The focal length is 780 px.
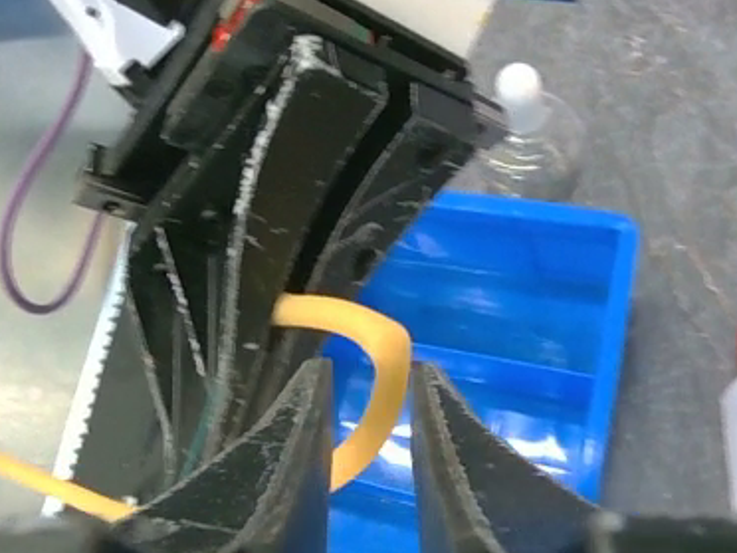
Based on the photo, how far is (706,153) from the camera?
53.4 centimetres

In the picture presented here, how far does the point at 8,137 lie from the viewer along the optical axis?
2.286 ft

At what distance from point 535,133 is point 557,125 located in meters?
0.019

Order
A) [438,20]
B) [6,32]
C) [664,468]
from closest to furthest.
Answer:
1. [438,20]
2. [664,468]
3. [6,32]

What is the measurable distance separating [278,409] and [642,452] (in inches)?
15.59

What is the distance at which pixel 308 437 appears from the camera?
0.103 metres

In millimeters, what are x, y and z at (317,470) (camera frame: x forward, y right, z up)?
(103, -7, -26)

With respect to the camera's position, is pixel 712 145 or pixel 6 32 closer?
pixel 712 145

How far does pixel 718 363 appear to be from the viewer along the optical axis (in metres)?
0.471

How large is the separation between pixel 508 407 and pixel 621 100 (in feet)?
0.818

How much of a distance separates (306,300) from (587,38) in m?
0.497

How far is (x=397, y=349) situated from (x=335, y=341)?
1.240 feet

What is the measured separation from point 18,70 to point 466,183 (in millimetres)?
453

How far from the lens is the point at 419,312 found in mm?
528

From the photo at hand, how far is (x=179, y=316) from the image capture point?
21.5cm

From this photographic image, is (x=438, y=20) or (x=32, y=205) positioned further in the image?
(x=32, y=205)

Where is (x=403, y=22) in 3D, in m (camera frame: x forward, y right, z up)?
(0.177, 0.008, 0.058)

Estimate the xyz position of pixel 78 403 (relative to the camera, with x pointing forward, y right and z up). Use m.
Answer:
(0.560, -0.209, -0.091)

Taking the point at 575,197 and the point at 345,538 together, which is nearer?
the point at 345,538

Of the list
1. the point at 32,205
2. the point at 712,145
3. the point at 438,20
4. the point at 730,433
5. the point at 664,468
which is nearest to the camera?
the point at 438,20

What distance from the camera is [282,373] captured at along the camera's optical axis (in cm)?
19.2

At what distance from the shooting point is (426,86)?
17.8 cm

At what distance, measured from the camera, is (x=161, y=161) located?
0.216 metres
